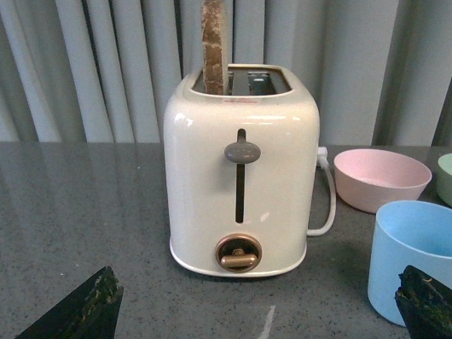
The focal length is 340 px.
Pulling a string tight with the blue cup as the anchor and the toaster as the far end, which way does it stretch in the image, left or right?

Left.

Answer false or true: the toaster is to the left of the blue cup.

True.

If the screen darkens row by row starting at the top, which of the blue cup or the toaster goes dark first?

The toaster.

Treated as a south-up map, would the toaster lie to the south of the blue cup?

Yes.

